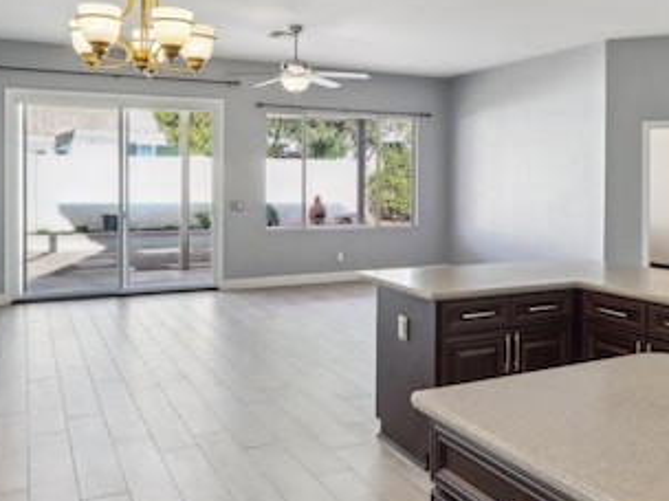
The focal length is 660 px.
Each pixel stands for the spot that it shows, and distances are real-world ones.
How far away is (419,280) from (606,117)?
14.8 ft

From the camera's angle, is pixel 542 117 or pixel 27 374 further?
pixel 542 117

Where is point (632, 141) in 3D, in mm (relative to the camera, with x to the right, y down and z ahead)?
(3208, -1171, 6754)

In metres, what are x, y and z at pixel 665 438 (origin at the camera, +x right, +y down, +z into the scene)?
(0.67, 0.37, 1.31)

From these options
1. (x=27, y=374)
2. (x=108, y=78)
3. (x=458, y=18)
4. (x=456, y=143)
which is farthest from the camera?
(x=456, y=143)

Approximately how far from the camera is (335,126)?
9123 millimetres

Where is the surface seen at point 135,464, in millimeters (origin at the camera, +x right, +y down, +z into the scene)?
(-948, 1026, 3406)

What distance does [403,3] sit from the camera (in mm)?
5569

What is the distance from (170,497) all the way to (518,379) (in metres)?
1.94

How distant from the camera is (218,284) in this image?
8.45 metres

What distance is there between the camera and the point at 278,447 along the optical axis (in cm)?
357

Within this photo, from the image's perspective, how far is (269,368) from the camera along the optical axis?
502cm

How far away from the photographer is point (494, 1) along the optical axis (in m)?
5.42

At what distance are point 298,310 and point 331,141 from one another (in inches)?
116

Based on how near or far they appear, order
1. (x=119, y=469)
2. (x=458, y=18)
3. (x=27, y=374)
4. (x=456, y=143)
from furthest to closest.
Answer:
(x=456, y=143), (x=458, y=18), (x=27, y=374), (x=119, y=469)

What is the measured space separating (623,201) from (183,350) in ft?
15.4

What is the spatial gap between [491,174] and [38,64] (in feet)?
18.7

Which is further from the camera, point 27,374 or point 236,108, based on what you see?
point 236,108

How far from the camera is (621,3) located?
533 cm

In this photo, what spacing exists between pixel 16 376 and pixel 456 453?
13.9 feet

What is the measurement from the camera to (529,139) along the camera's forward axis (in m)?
8.09

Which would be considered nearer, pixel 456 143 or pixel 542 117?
pixel 542 117

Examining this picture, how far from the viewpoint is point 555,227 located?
7774 mm
